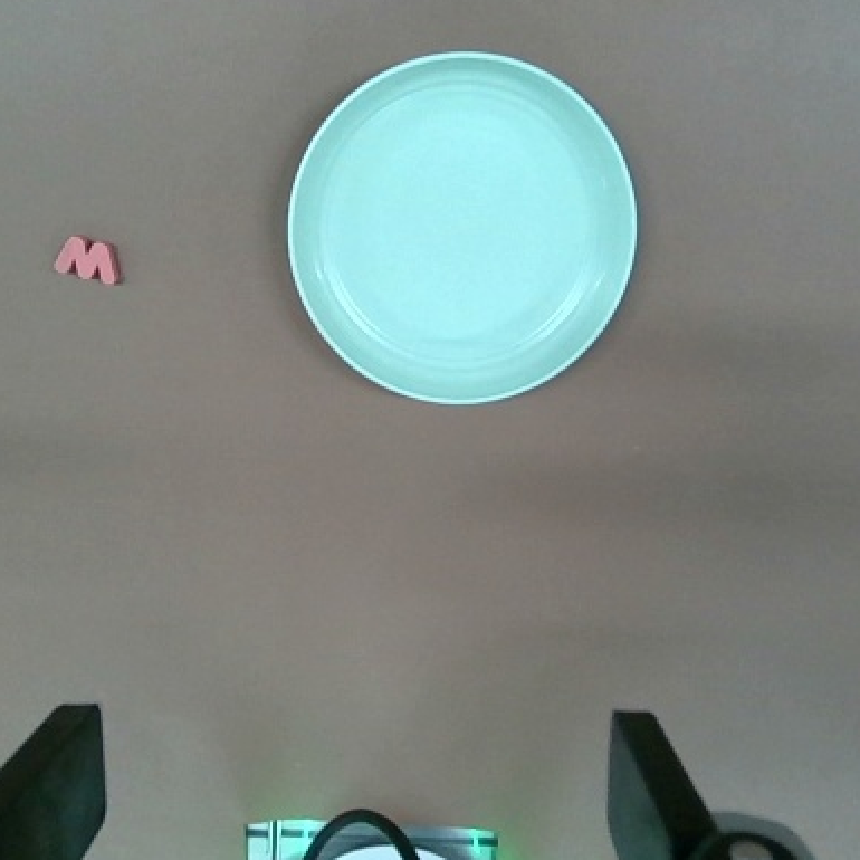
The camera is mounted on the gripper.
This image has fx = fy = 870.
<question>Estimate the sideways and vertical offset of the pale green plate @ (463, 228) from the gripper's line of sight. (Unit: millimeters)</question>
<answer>Shift it 39 millimetres to the right and 129 millimetres up.</answer>
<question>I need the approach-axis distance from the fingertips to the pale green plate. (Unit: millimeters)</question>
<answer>I'd say 360 millimetres.</answer>
